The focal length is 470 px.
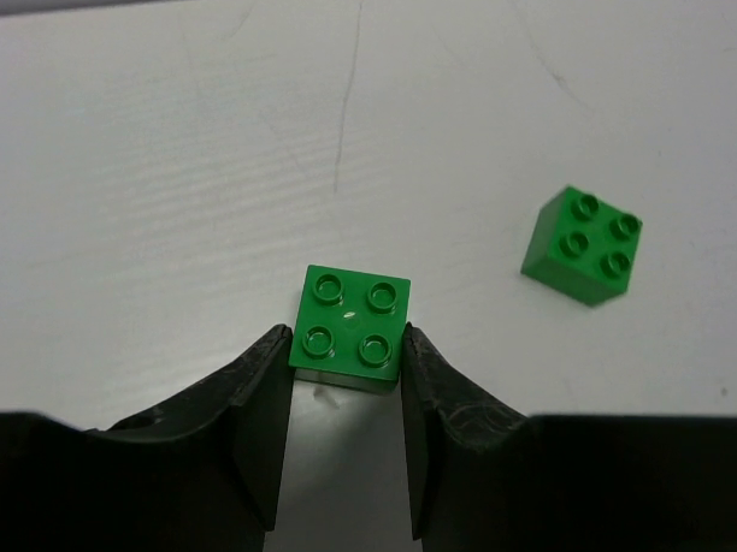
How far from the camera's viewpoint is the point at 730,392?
17.6cm

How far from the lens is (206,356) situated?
0.486 feet

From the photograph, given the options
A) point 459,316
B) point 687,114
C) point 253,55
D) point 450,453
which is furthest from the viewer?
point 687,114

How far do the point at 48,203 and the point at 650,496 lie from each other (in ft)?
0.593

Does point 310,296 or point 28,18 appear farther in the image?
point 28,18

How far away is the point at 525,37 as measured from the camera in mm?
217

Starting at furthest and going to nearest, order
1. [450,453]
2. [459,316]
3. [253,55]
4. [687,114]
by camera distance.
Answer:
[687,114]
[253,55]
[459,316]
[450,453]

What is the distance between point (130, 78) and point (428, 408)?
0.167m

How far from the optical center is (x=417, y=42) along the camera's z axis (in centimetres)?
20.5

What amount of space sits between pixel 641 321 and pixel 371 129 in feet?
0.418

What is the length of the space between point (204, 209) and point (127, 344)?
5.1cm

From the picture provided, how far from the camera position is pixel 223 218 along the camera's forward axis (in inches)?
6.45

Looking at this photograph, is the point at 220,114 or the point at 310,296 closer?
the point at 310,296

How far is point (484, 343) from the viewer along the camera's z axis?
0.165m

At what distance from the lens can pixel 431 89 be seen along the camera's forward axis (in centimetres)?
19.8

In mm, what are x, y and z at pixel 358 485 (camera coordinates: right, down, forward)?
(-3, 64, 143)

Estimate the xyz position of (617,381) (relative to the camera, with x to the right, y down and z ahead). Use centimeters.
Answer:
(9.0, 3.8, 16.9)

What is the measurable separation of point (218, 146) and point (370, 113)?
0.198 feet

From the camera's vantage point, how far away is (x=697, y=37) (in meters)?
0.238

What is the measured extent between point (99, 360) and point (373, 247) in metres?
0.096

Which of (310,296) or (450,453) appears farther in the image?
(310,296)

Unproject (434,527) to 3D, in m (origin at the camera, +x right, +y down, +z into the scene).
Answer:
(0.011, 0.040, 0.075)

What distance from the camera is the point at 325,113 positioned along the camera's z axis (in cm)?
18.5
